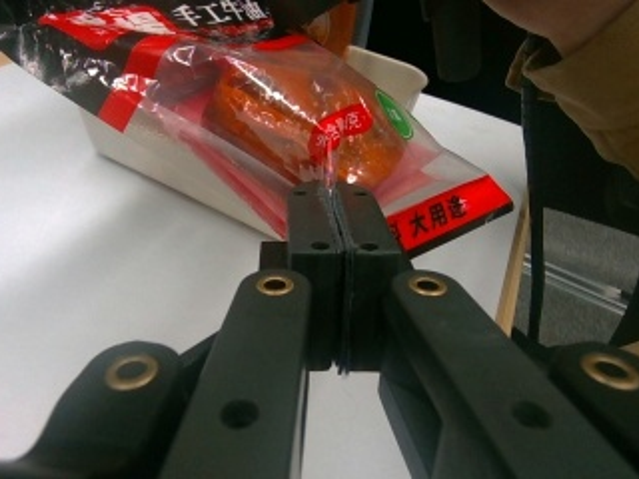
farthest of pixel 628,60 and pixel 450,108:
Pixel 450,108.
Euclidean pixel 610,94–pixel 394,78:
5.4 inches.
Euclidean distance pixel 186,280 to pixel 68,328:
2.7 inches.
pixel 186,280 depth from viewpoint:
10.4 inches.
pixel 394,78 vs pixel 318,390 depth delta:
4.1 inches.
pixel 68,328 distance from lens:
9.0 inches.
